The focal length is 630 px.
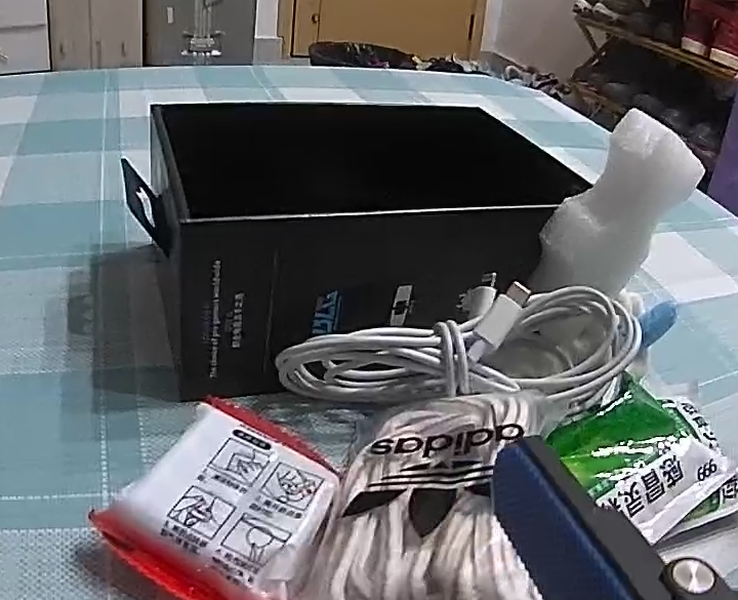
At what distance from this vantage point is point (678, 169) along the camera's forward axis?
210mm

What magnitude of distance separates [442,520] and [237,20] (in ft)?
6.270

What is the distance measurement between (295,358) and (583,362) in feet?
0.337

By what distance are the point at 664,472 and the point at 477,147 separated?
0.198 metres

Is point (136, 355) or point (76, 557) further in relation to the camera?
point (136, 355)

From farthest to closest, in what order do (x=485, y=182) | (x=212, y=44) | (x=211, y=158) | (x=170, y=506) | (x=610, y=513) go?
(x=212, y=44), (x=485, y=182), (x=211, y=158), (x=170, y=506), (x=610, y=513)

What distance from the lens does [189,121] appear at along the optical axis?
272mm

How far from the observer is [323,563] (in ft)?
0.488

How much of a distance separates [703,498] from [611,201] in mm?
111

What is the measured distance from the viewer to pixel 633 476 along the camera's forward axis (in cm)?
19.7

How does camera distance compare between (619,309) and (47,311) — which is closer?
(619,309)

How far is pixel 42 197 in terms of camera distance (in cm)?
32.5

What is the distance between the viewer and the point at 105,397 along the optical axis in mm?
211

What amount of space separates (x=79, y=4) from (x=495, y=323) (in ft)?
6.071

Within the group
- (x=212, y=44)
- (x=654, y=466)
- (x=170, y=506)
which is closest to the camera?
(x=170, y=506)

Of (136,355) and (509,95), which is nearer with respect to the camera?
(136,355)

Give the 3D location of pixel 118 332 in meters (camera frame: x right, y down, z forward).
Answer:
(-0.101, 0.014, 0.242)

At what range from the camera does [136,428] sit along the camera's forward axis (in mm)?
203

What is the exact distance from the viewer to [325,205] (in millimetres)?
325

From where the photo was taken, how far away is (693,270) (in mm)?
378

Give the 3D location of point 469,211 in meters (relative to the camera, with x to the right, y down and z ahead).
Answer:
(0.036, -0.030, 0.216)

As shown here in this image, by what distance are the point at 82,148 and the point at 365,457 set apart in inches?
12.70

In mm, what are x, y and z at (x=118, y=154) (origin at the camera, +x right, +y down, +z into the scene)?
(-166, -98, 389)
